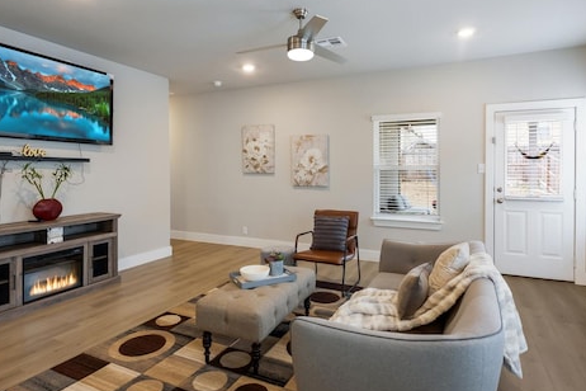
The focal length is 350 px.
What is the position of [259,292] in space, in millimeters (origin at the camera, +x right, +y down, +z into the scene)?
(-248, 704, 2659)

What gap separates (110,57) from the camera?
14.4 feet

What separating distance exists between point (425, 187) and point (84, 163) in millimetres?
4482

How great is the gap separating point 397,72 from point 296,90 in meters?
1.60

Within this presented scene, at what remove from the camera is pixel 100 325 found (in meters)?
3.17

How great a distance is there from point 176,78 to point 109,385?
4332 mm

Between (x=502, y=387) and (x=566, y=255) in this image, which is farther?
(x=566, y=255)

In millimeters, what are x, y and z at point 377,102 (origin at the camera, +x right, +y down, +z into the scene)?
(1238, -1382, 5134)

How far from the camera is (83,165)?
429 cm

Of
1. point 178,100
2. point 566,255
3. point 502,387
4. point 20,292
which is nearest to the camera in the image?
point 502,387

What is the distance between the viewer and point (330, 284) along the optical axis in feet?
14.0

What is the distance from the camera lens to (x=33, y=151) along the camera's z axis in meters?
3.67

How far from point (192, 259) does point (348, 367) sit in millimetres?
4232

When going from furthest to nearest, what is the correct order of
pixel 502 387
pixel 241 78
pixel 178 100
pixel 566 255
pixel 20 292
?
1. pixel 178 100
2. pixel 241 78
3. pixel 566 255
4. pixel 20 292
5. pixel 502 387

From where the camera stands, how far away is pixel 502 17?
3.24 m

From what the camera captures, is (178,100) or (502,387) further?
(178,100)

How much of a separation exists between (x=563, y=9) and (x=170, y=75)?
188 inches

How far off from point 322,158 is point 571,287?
345 centimetres

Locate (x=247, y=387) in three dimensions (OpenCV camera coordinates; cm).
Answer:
(-28, 118, 229)

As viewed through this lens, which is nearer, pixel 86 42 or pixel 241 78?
pixel 86 42

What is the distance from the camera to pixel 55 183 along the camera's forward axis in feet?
13.1

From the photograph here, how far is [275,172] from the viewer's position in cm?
592

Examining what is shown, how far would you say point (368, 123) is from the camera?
5210 mm
